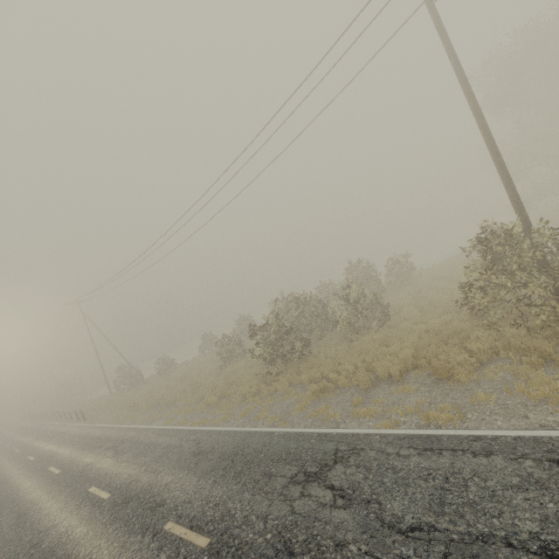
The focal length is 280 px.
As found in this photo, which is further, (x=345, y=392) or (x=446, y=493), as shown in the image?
(x=345, y=392)

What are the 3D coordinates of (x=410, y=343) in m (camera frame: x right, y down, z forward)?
(5.27, 2.57, 11.20)

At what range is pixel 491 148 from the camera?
30.1 ft

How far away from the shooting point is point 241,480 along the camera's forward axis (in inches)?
284

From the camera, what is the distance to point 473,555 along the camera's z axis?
367 cm

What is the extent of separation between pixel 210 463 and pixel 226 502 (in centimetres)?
231

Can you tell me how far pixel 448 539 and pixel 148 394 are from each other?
24.0 meters

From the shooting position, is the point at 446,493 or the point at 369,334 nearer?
the point at 446,493

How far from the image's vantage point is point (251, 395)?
13.1 metres

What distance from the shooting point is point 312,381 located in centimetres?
1201

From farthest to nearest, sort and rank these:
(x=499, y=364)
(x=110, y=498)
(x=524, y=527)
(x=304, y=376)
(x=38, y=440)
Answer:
(x=38, y=440) > (x=304, y=376) > (x=110, y=498) > (x=499, y=364) > (x=524, y=527)

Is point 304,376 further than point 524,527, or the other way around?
point 304,376

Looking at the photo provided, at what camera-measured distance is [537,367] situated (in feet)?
22.7

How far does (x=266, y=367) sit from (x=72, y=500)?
9934 millimetres

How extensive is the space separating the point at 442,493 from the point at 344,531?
1768 millimetres

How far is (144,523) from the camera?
715cm

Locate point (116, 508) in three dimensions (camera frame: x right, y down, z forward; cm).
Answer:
(-488, 687, 838)

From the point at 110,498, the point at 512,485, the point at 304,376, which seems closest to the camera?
the point at 512,485

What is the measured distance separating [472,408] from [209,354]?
27.1 m

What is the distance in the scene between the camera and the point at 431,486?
488 centimetres

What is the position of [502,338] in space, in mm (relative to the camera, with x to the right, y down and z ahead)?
(7280, 1923, 9117)

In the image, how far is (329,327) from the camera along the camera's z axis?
17.9m
